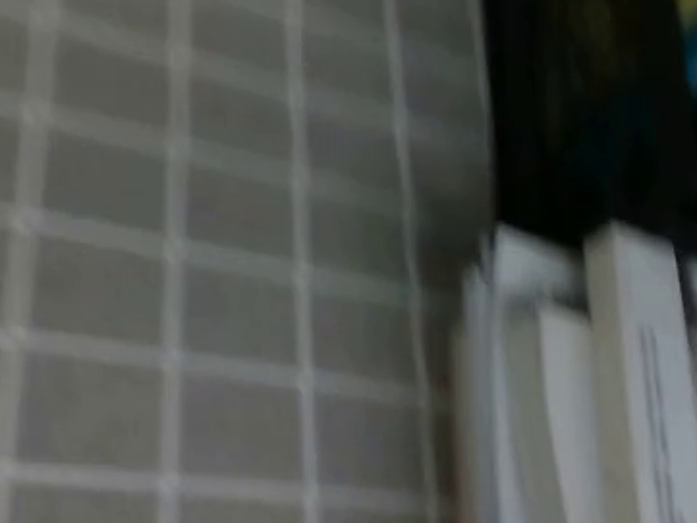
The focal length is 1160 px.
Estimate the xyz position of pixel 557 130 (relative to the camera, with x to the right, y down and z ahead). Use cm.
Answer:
(8.7, -5.5, 48.9)

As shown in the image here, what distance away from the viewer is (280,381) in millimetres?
403

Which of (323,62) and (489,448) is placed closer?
(489,448)

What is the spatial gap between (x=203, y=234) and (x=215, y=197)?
1.8 cm

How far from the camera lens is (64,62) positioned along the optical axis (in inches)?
16.74

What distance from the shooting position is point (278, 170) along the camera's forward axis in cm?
45.5

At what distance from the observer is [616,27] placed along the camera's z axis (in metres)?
0.477

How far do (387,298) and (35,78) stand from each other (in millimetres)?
152

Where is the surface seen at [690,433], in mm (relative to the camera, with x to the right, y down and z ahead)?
(109, 55, 374)

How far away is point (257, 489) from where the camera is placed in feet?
1.236

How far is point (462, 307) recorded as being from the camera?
0.467m

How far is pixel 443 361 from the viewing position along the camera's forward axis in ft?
1.468

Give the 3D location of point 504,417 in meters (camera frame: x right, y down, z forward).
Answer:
(0.050, 0.050, 0.373)

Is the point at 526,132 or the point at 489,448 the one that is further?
the point at 526,132

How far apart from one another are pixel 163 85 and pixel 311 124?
0.065 metres

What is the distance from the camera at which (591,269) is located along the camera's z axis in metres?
0.392

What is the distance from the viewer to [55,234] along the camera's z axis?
387 mm

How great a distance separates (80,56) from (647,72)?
215 millimetres

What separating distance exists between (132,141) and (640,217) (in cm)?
18.6

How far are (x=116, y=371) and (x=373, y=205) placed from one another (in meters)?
0.143

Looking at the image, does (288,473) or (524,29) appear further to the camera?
(524,29)
